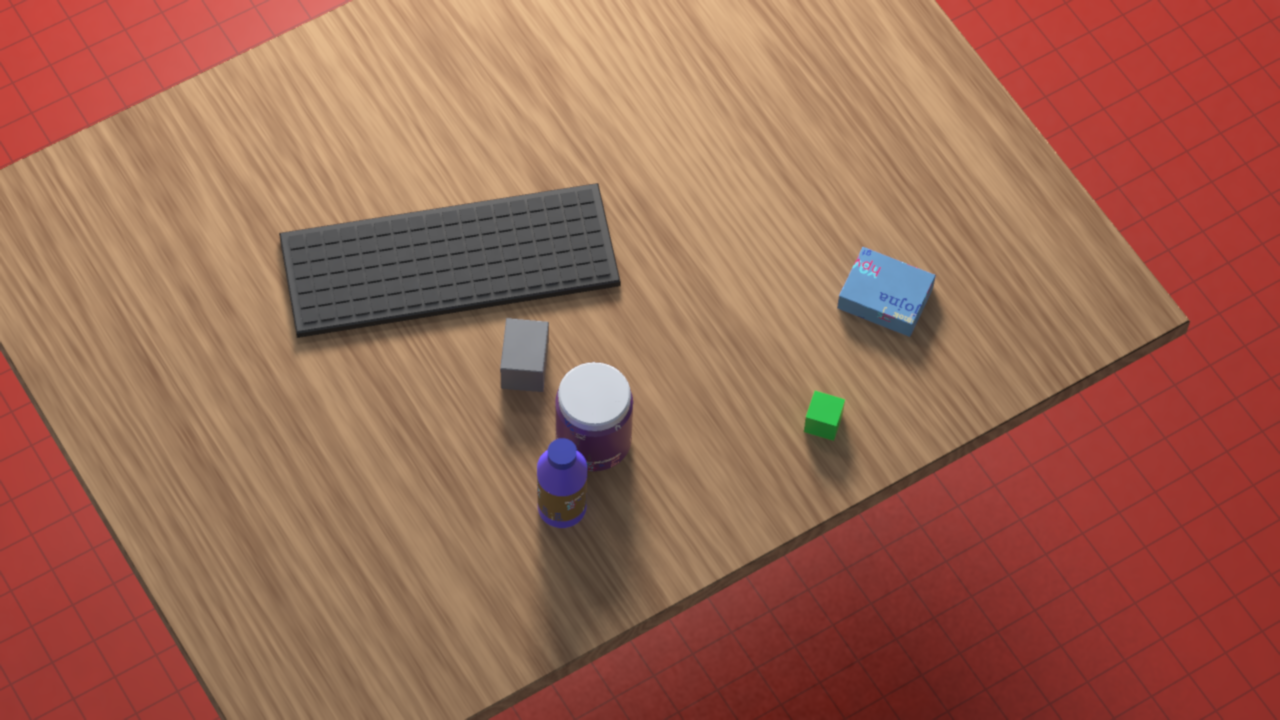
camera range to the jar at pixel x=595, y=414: 348 centimetres
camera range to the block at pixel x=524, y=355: 358 centimetres
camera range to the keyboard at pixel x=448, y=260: 367 centimetres
